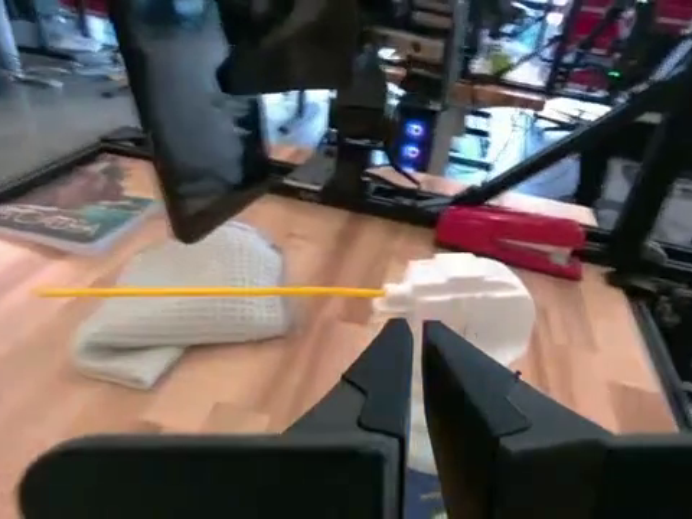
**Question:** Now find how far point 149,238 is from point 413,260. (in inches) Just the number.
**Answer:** 11.7

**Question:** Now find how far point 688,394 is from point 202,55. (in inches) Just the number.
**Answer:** 29.0

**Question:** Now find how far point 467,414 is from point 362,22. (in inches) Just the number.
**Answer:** 9.4

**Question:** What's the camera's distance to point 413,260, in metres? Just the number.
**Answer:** 0.543

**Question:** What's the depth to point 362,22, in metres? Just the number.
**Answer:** 0.253

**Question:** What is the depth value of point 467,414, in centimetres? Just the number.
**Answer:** 6.9

